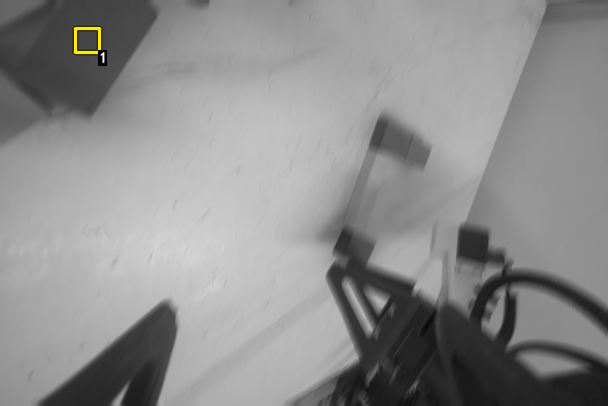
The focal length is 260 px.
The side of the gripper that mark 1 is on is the left.
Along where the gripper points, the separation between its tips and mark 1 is 66mm.
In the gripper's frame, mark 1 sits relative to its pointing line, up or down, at 83mm up.
